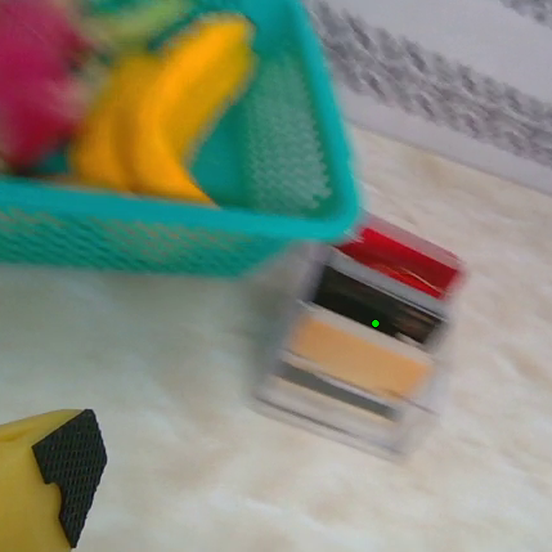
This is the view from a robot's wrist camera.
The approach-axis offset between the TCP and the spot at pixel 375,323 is 8.0 inches.
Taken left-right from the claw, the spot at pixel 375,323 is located 0.7 inches right.
